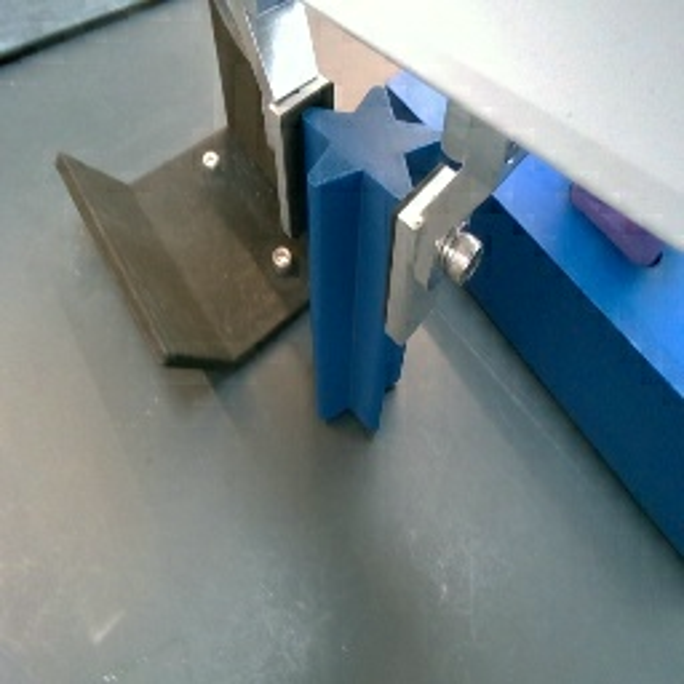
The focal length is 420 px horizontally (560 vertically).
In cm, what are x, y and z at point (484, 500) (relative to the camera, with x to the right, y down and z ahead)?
(6.6, 5.2, 18.2)

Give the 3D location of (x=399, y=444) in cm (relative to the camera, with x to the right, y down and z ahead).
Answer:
(3.0, 3.6, 19.2)

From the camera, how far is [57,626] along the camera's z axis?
0.520ft

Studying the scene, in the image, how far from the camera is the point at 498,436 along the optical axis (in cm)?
19.5

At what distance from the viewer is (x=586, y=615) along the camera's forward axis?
0.164 meters

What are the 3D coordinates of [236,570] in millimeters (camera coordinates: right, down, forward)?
(-40, 70, 168)

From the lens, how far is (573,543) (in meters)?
0.176

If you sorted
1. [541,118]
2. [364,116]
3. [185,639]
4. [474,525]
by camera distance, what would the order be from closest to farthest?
[541,118] < [364,116] < [185,639] < [474,525]

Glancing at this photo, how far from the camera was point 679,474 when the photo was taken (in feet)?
0.527

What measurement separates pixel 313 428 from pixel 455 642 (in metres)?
0.087

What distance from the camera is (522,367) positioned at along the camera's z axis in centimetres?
21.1

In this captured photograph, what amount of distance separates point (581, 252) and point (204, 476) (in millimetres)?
179

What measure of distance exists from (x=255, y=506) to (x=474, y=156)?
0.446 ft

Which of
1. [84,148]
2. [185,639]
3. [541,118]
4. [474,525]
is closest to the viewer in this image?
[541,118]

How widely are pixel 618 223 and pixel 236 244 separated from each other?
18.4 centimetres

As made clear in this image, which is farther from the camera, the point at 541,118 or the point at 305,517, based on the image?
the point at 305,517

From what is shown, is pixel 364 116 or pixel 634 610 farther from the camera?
pixel 634 610

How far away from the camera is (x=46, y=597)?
162 mm

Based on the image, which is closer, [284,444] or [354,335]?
[354,335]

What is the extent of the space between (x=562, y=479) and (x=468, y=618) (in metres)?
0.066

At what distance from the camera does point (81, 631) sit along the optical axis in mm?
158

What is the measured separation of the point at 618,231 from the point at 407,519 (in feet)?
0.424

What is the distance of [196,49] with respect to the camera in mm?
322
